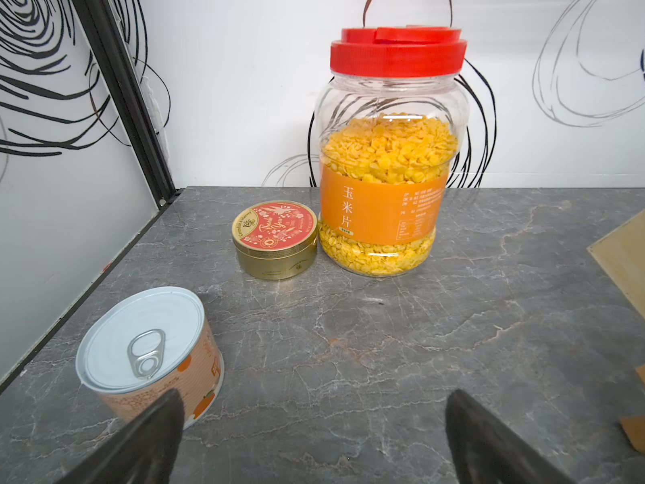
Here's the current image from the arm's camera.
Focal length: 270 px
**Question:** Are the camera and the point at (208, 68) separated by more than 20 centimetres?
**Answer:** yes

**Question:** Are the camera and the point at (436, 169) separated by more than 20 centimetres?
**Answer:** yes

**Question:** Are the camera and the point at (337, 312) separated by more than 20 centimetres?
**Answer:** yes

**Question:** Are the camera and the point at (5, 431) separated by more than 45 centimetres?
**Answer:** no

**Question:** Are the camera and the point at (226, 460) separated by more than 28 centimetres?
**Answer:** no

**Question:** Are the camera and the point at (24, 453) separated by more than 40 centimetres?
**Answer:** no

